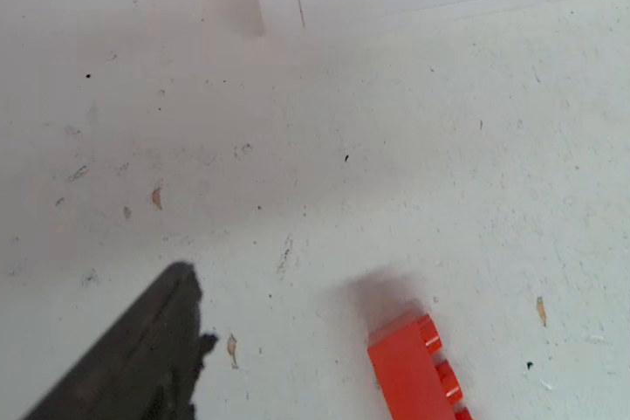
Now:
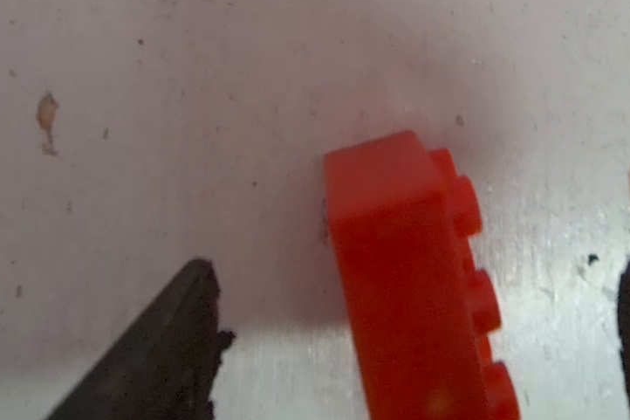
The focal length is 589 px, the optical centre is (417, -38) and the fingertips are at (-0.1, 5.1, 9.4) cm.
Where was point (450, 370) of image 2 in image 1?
[440, 418]
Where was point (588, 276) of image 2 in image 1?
[527, 375]
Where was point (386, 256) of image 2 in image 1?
[395, 363]
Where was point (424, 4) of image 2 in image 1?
[403, 239]
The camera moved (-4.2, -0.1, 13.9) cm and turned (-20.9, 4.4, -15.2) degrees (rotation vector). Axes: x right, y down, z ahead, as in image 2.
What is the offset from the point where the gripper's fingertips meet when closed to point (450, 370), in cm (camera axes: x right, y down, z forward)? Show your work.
Same point in image 1: (440, 418)
Lens distortion: small, but non-square pixels can throw off triangulation
Estimated depth ≈ 9.4 cm
Right of the camera ≈ 0.5 cm
Down from the camera ≈ 6.1 cm
From the fingertips = (right, down, depth) - fingertips = (0.5, 6.1, 9.4) - (-0.1, 5.1, 9.4) = (0.6, 1.0, 0.0) cm
Between the fingers? yes
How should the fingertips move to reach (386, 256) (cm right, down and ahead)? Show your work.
Same point in image 1: (395, 363)
Lens distortion: small, but non-square pixels can throw off triangulation
Estimated depth ≈ 9.2 cm
Right of the camera ≈ -0.5 cm
Down from the camera ≈ 4.3 cm
From the fingertips = (right, down, depth) - fingertips = (-0.5, 4.3, 9.2) - (-0.1, 5.1, 9.4) = (-0.4, -0.8, -0.2) cm
Between the fingers? yes
